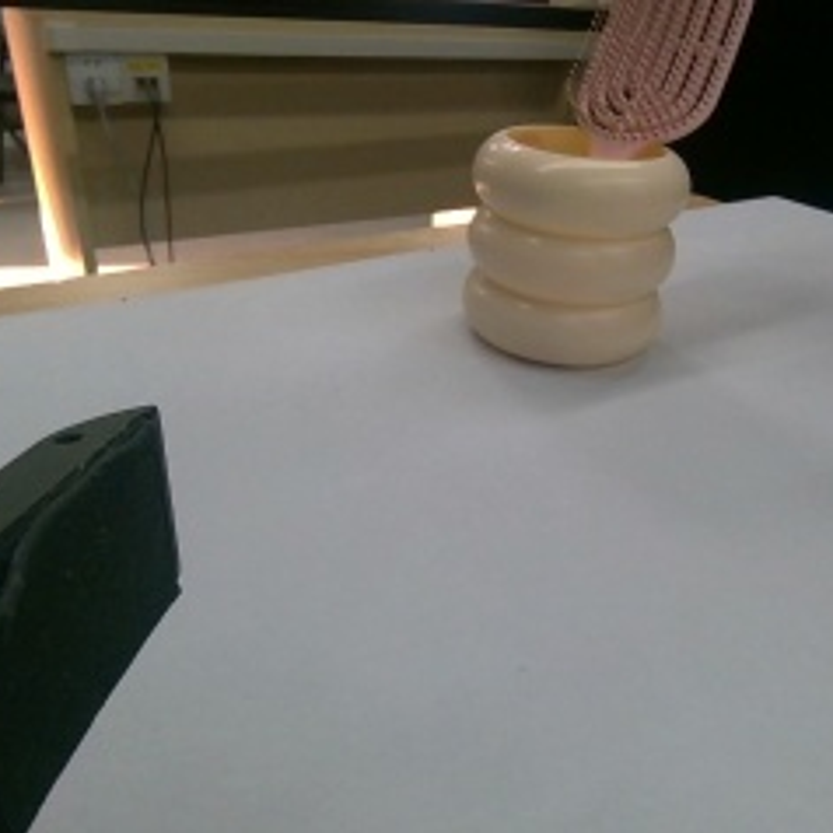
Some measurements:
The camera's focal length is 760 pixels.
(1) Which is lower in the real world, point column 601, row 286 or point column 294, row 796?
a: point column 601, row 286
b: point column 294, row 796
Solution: b
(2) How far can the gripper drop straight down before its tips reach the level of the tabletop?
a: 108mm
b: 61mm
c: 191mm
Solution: a
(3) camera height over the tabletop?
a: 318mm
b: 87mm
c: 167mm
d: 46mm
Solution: c
